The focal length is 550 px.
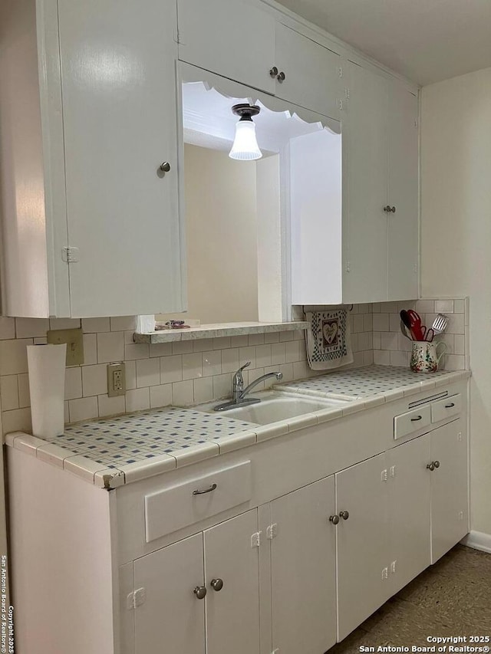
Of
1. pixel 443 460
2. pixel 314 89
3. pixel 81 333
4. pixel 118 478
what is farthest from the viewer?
pixel 443 460

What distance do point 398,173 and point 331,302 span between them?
0.87 metres

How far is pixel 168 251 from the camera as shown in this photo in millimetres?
1772

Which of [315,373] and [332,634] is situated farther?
[315,373]

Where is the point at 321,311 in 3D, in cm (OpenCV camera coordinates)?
(39, -8, 282)

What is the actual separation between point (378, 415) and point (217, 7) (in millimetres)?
1633

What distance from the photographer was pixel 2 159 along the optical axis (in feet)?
5.27

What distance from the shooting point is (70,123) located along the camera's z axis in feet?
4.94

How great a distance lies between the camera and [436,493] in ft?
8.75

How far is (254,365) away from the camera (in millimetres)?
2480

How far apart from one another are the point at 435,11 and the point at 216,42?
956 mm

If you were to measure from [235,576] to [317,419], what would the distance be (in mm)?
573

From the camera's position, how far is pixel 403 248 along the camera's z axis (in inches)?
115

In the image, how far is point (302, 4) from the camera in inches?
83.3

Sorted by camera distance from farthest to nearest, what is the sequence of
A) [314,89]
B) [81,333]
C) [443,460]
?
1. [443,460]
2. [314,89]
3. [81,333]

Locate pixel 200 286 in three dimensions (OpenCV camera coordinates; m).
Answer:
(-0.22, -0.20, 2.67)

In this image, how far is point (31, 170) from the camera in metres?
1.49

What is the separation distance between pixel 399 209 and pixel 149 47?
1.66 metres

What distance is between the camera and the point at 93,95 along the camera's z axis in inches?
61.2

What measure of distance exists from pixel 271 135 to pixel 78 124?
1185 mm

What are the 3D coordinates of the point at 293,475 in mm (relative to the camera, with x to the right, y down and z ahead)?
(160, 497, 1828)

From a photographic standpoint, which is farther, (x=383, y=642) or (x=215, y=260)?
(x=215, y=260)
